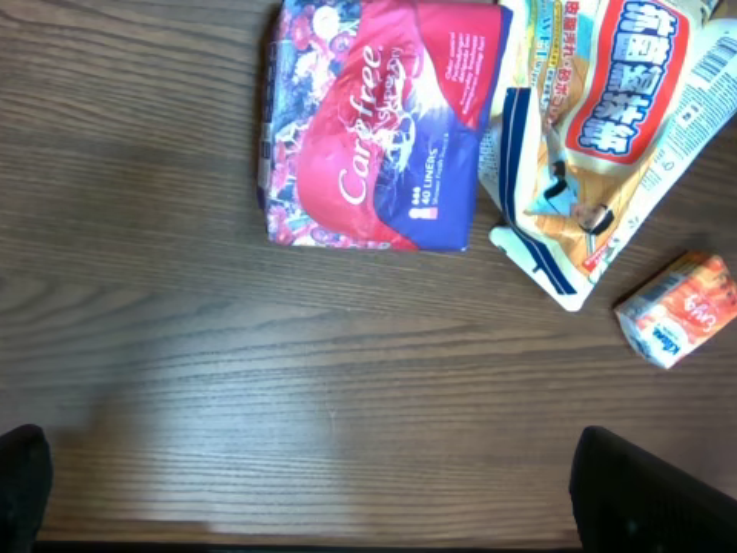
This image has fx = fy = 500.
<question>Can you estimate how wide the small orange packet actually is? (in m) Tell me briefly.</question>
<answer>About 0.06 metres, judging by the image.</answer>
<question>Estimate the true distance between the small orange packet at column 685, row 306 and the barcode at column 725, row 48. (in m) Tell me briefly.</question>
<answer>Straight line: 0.17 metres.</answer>
